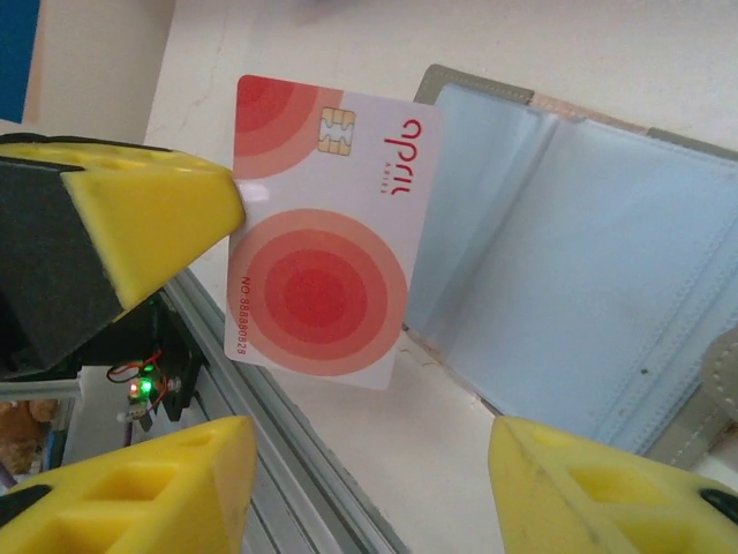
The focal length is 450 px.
If you slide a sheet of paper up over the printed photo from its bottom edge, which of the metal rail at (288, 486) or the credit card at (323, 264) gets hidden first?
The metal rail.

If you were moving the holder at (578, 264) instead, would you move it left or right, as the camera sees it, to put it dead centre?
Left.

If the gripper visits the metal rail at (288, 486) and then comes home, is the homeward part of the trip rightward as seen from the wrist camera?
Yes.

